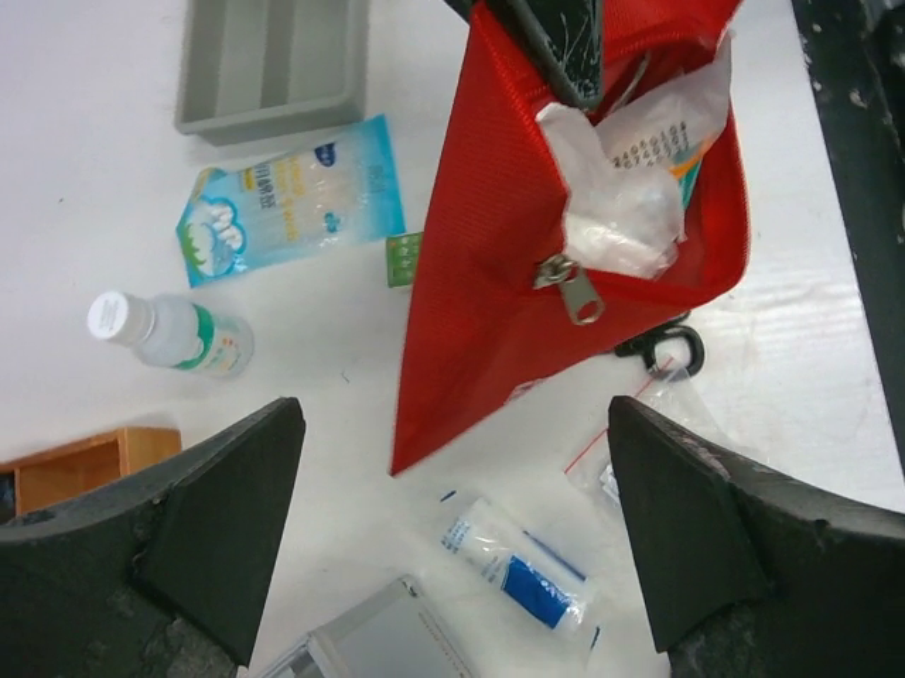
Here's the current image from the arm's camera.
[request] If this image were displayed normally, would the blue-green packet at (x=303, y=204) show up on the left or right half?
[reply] left
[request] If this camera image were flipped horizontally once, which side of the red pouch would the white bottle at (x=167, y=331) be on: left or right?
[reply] right
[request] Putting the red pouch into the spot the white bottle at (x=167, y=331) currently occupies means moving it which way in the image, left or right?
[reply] left
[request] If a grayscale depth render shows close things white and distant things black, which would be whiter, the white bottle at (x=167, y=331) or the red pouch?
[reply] the red pouch
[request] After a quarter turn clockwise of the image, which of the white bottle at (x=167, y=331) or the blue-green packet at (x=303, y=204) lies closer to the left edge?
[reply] the white bottle
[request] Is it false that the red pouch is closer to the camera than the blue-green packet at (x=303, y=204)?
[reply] no
